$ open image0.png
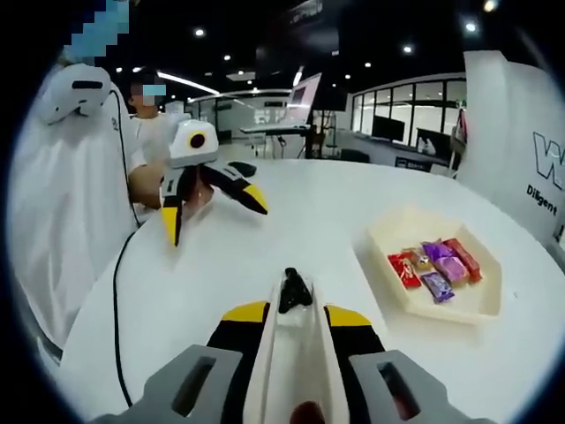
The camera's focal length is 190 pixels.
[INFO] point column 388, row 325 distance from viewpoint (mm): 132
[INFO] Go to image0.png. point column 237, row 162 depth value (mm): 500
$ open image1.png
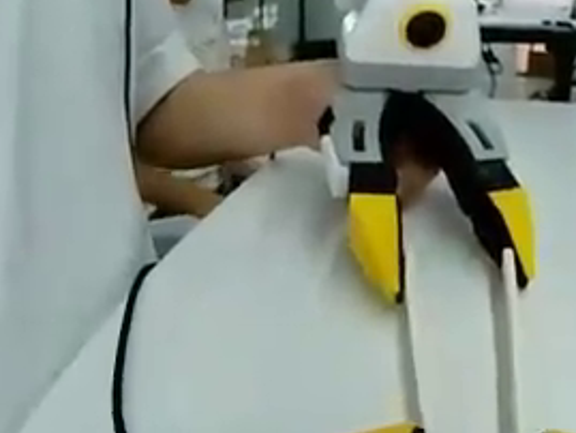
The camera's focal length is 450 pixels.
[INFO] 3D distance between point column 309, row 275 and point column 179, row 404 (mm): 96
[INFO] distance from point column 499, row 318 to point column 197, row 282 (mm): 150
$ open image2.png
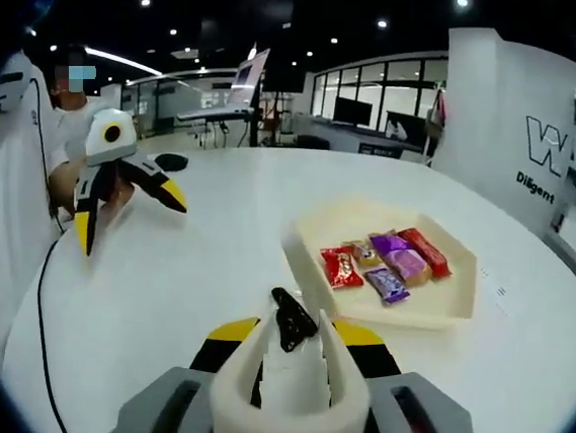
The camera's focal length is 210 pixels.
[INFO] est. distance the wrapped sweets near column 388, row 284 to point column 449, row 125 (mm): 2628
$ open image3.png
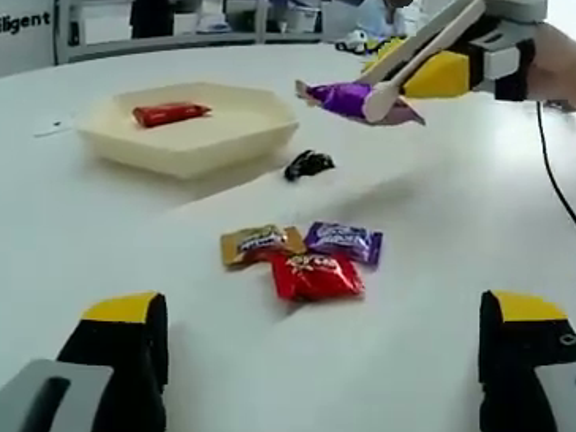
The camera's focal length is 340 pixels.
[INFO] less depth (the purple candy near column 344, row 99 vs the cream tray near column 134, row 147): purple candy
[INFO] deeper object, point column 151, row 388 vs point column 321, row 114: point column 321, row 114
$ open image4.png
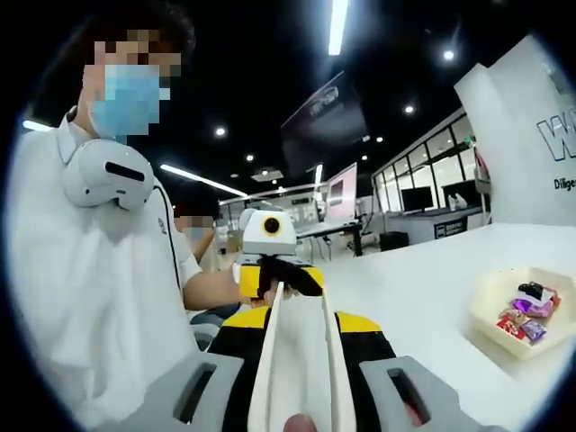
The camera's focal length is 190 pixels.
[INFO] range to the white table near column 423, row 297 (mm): 275
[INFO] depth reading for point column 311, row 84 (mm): 2209
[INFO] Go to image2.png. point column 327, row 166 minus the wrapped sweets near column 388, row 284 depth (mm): 399
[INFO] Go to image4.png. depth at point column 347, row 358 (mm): 63
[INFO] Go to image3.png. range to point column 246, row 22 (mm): 2591
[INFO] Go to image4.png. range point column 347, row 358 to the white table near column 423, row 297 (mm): 306
